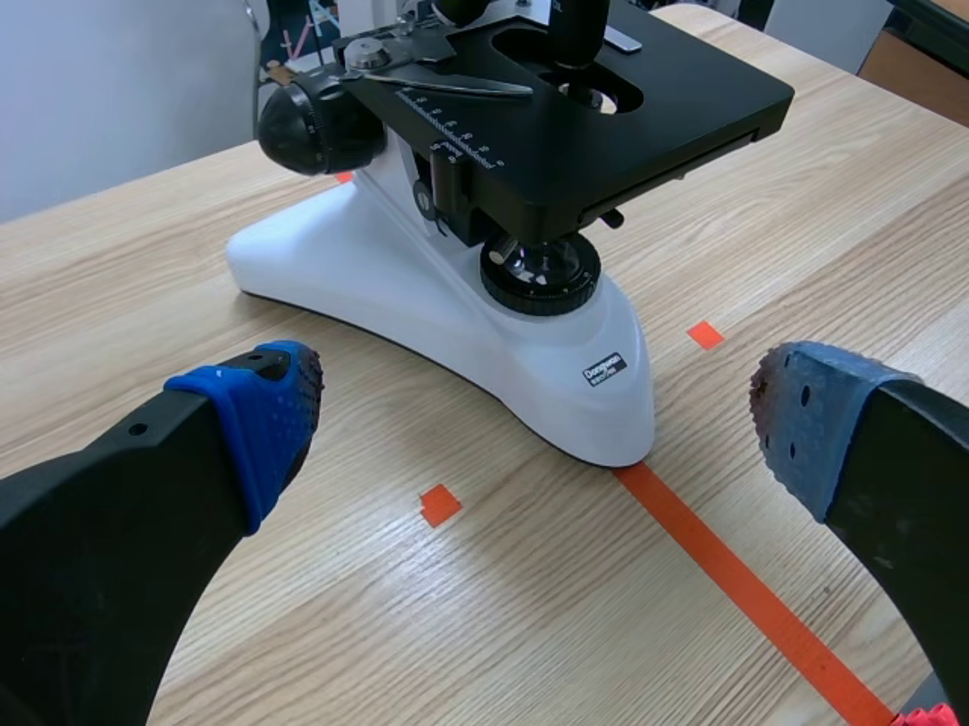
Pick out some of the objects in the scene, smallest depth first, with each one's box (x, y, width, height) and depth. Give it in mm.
white and black microscope: [229, 0, 564, 467], 210 mm
orange tape strip: [613, 464, 282, 262], 287 mm
orange tape strip: [421, 484, 41, 44], 325 mm
orange tape square: [687, 321, 38, 30], 405 mm

